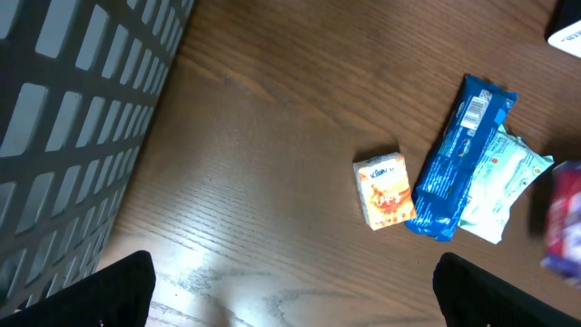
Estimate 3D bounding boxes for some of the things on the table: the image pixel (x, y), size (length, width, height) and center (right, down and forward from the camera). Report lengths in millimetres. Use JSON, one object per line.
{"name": "light green snack packet", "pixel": [507, 165], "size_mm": [118, 70, 39], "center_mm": [236, 26, 340]}
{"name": "blue snack bar", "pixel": [439, 196], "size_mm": [184, 57, 35], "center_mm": [187, -4, 333]}

